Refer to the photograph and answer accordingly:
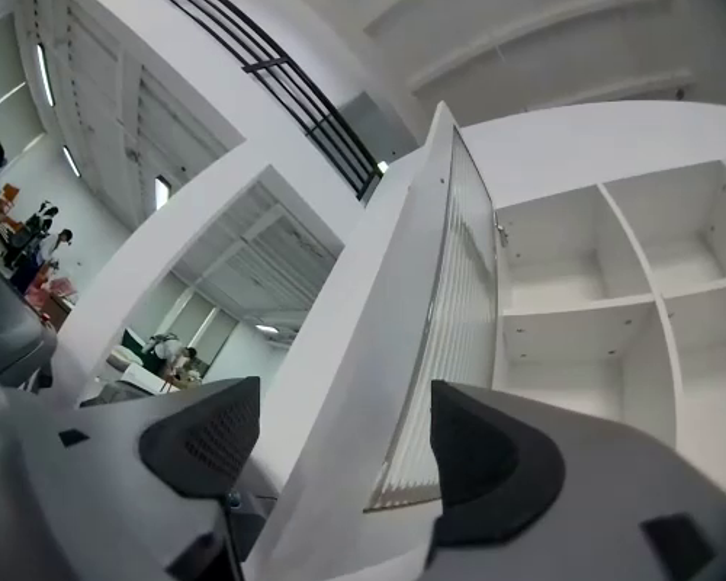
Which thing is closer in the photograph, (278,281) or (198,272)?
(278,281)

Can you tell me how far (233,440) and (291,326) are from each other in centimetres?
491.4

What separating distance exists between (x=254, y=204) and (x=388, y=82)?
3.084m

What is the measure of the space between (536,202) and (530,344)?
13.21 inches

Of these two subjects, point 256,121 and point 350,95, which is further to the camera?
point 350,95

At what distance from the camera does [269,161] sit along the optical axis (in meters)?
1.158

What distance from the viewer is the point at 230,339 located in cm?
571.3

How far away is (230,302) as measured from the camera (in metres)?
5.234

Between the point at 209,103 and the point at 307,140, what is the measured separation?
0.728 meters

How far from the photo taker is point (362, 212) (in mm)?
1783

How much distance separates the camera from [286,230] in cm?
207.3

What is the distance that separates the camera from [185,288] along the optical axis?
4908 millimetres

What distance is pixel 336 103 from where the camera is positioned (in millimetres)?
2202

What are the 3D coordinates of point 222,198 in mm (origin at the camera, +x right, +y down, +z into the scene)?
(-730, -480, 953)

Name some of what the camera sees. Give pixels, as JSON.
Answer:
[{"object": "door", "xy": [357, 340]}]

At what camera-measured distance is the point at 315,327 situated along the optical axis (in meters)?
1.176

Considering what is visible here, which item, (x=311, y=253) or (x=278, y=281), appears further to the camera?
(x=278, y=281)

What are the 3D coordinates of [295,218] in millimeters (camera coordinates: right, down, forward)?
(-498, -535, 1527)
